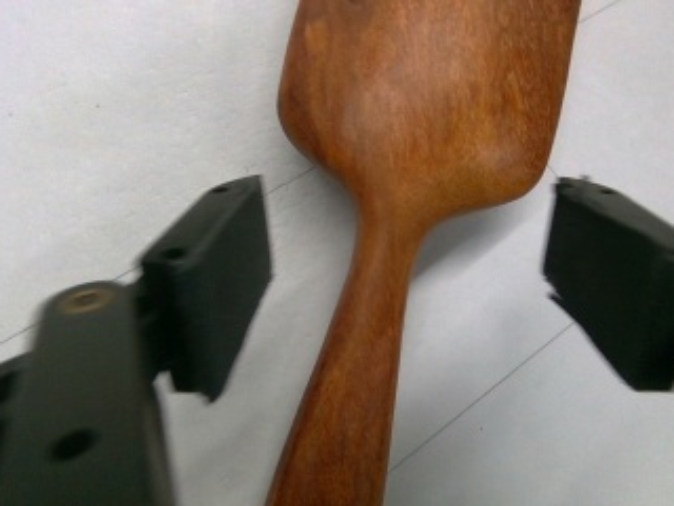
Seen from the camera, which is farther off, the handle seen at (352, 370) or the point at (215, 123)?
the point at (215, 123)
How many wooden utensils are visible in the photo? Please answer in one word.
One
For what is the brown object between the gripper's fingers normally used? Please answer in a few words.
Stirring or turning food
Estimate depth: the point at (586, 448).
about 0.139 meters
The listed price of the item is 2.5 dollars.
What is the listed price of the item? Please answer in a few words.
2.5 dollars
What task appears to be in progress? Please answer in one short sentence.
The gripper appears to be positioned to grasp a wooden utensil.
